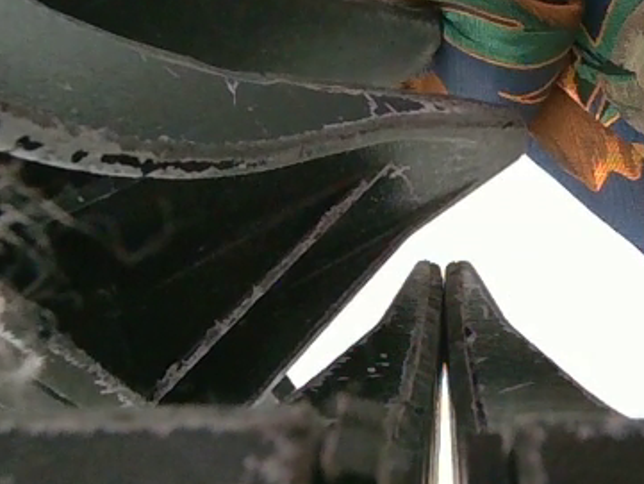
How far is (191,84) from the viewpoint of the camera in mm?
92

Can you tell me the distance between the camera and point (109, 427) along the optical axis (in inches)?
1.45

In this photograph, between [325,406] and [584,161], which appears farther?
[584,161]

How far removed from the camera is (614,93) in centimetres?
14.6

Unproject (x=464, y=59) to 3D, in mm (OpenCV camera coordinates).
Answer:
(29, -37, 151)

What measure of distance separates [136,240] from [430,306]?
0.042 m

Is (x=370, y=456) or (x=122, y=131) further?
(x=122, y=131)

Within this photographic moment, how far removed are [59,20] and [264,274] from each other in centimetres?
5.0

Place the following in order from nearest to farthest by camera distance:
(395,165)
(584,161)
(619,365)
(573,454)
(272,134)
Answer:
1. (573,454)
2. (272,134)
3. (395,165)
4. (584,161)
5. (619,365)

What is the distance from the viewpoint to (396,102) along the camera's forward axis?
117 mm

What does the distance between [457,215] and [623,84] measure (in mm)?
78

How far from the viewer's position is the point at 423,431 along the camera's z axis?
7.5cm

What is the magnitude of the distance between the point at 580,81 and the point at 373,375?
0.303 ft

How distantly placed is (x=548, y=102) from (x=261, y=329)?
8.1 centimetres

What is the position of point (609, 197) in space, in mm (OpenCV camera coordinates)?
(63, -10, 162)

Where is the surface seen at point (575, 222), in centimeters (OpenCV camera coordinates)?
(6.2, -0.5, 18.1)

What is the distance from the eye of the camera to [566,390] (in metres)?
0.083

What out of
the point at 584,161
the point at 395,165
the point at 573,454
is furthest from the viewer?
the point at 584,161

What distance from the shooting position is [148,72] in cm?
8.7

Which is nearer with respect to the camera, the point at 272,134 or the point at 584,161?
the point at 272,134

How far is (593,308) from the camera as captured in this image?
187 millimetres

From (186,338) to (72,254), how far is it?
25 mm

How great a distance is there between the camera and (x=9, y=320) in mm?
83
